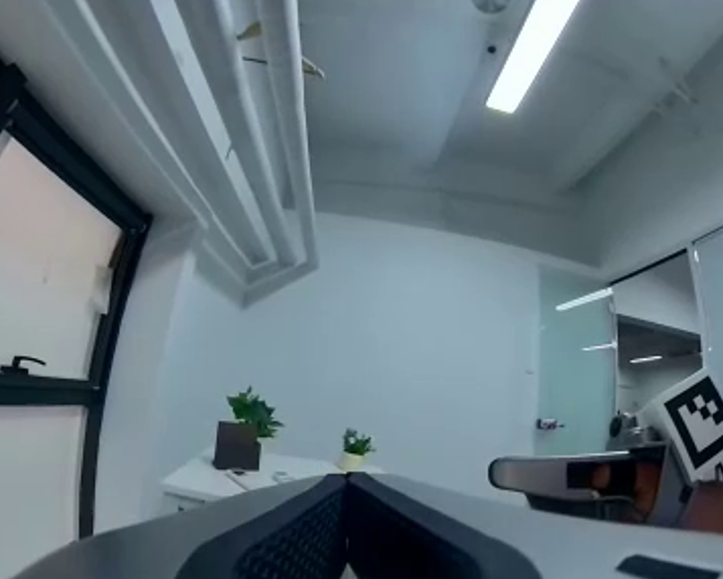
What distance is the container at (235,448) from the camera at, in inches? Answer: roughly 37.2 inches
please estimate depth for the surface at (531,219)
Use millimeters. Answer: roughly 2895 millimeters
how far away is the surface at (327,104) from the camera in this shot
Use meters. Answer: roughly 2.447 meters
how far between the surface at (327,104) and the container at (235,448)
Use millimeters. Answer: roughly 2626 millimeters
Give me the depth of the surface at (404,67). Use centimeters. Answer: roughly 206.4 centimeters
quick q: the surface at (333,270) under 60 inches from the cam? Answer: nope
